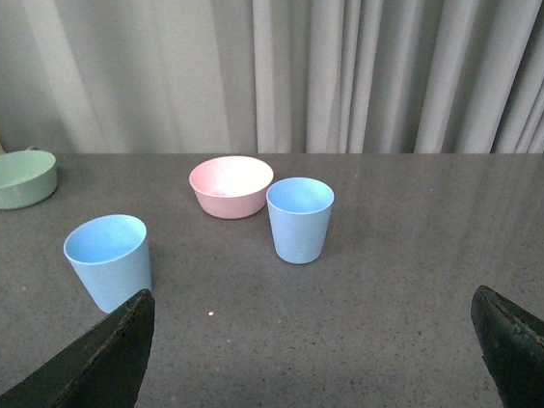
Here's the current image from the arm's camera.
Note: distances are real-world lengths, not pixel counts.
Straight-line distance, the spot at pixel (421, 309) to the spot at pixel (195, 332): 23.5 centimetres.
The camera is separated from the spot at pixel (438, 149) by 71.4 centimetres.
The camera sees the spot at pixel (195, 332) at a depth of 37.7 centimetres.
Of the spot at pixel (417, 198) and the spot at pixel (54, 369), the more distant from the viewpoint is the spot at pixel (417, 198).
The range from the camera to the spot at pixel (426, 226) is 52.4 centimetres.
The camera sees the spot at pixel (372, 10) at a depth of 56.6 centimetres.
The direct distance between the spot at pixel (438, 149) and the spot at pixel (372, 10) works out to 28.7 centimetres.
